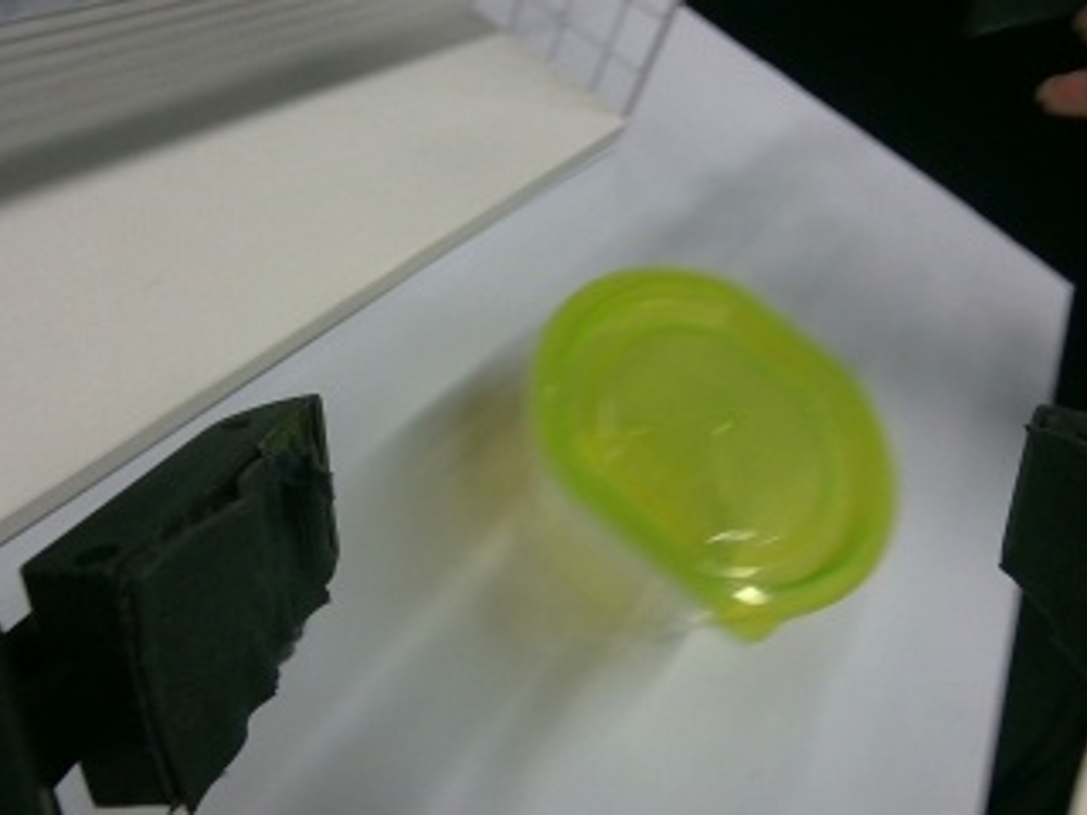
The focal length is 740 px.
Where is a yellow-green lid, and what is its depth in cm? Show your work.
Position in the image: (708, 429)
Edges: (560, 307), (868, 569)
Size in the image = √((868 - 560)² + (569 - 307)²) = 404 px
Physical size ≈ 10.3 cm
Depth = focal length × physical size / size in the image = 740 × 10.3 / 404 = 18.9 cm
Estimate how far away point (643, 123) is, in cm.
38.6
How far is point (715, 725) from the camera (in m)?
0.21
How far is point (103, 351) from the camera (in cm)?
19.2
